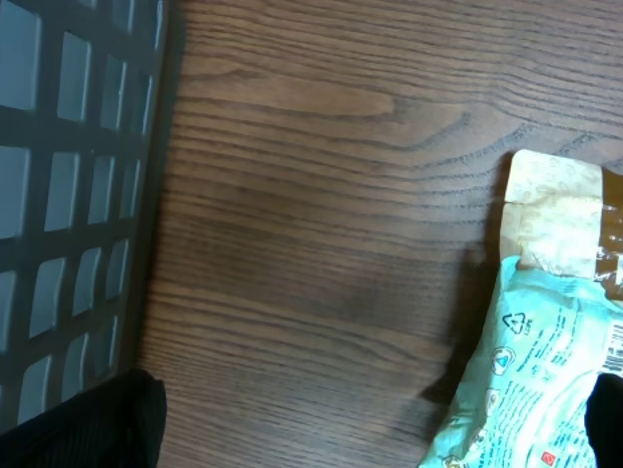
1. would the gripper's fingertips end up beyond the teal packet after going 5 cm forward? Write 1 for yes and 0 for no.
0
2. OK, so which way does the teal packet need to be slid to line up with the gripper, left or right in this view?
Left
